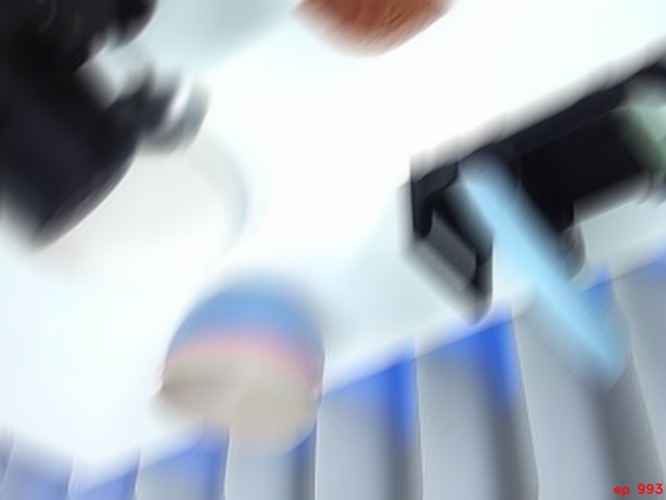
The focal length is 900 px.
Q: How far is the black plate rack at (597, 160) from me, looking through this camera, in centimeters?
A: 72.4
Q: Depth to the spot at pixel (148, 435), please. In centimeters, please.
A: 116.3
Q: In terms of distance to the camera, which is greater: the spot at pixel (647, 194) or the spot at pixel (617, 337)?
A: spot at pixel (647, 194)
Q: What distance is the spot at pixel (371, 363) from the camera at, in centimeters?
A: 101.9
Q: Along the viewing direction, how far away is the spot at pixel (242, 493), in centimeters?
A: 106.5
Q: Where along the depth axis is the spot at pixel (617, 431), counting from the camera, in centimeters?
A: 83.8
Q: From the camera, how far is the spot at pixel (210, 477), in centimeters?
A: 114.5
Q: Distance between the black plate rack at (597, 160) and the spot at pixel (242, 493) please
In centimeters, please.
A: 58.3
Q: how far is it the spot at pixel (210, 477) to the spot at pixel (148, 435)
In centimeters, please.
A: 9.4
